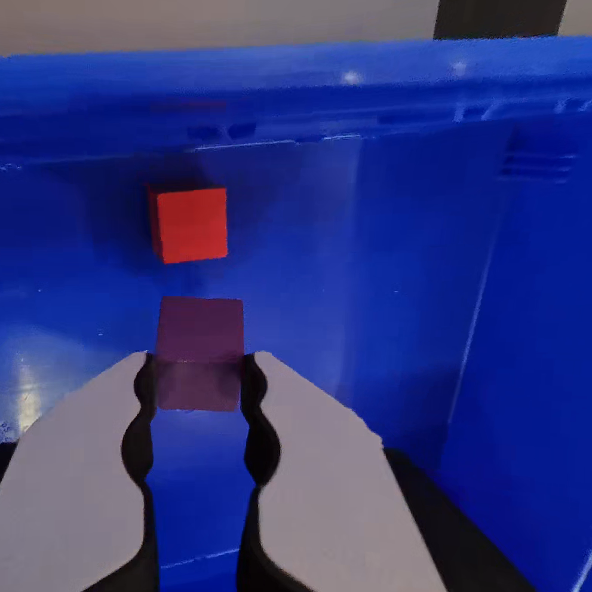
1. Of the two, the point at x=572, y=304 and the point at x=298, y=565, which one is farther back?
The point at x=572, y=304.
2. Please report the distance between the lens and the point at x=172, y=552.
Approximately 20.8 centimetres.
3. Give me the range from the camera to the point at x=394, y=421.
Approximately 23.8 centimetres.
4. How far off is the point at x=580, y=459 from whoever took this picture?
Approximately 19.5 centimetres.
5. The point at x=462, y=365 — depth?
Approximately 24.3 centimetres.
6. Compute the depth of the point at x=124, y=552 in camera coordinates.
Approximately 6.1 centimetres.
